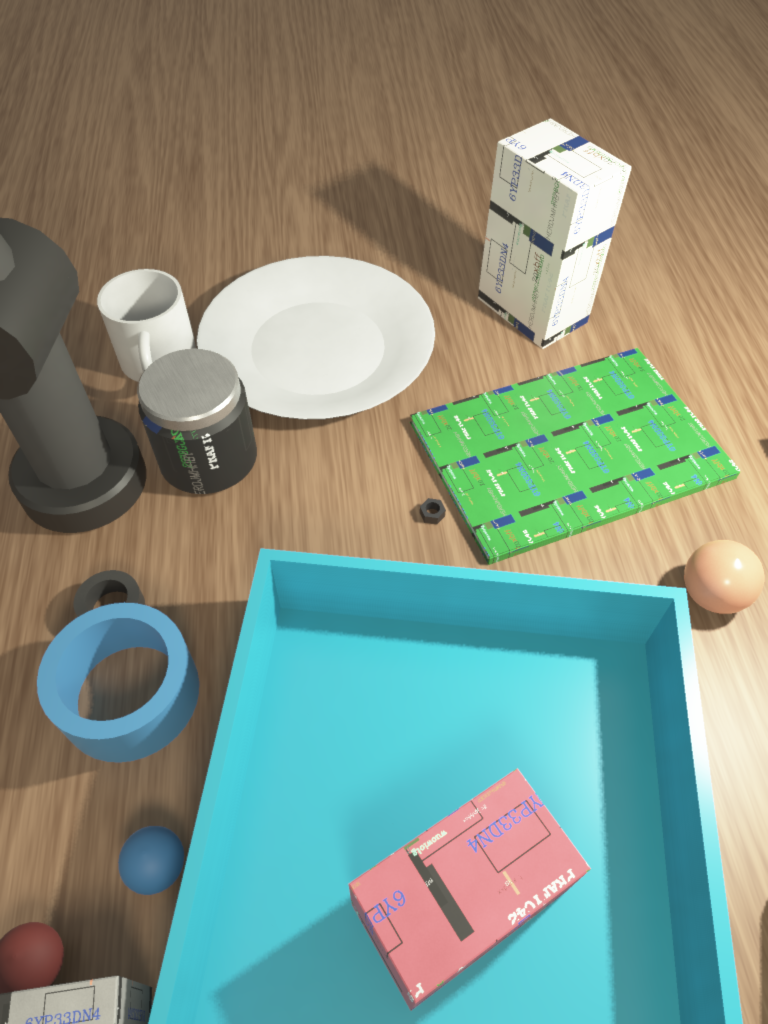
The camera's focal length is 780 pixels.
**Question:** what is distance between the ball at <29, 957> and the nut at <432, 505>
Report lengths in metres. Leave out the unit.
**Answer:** 0.420

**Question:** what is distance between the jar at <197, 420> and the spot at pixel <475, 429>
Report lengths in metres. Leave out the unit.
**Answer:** 0.251

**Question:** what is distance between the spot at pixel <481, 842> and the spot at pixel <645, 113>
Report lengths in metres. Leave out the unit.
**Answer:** 0.990

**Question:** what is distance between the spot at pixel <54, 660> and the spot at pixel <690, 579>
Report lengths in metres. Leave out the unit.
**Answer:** 0.468

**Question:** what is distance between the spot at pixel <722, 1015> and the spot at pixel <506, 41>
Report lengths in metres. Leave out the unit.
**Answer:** 1.231

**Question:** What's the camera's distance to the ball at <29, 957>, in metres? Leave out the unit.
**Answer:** 0.444

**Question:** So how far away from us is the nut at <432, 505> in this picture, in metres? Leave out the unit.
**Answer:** 0.669

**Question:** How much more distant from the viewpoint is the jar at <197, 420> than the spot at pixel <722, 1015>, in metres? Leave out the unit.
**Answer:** 0.203

